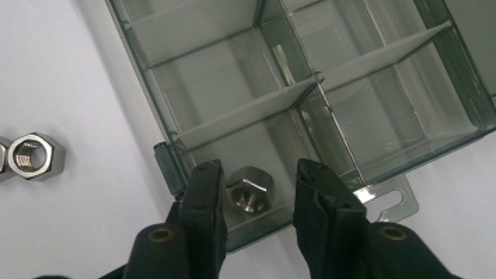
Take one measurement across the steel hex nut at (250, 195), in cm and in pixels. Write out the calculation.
Actual size ~ 2.3 cm
Edge pixels: (250, 167), (250, 213)
Size in pixels = 213 - 167 = 46 px
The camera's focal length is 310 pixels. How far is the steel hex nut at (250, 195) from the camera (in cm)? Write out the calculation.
Depth = focal length * actual size / size in pixels = 310 * 2.3 / 46 = 15.5 cm
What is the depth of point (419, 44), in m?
0.14
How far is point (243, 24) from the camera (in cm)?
15.7
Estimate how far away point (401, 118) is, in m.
0.17
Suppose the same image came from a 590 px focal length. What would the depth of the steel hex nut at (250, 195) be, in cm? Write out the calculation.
Depth = focal length * actual size / size in pixels = 590 * 2.3 / 46 = 29.5 cm
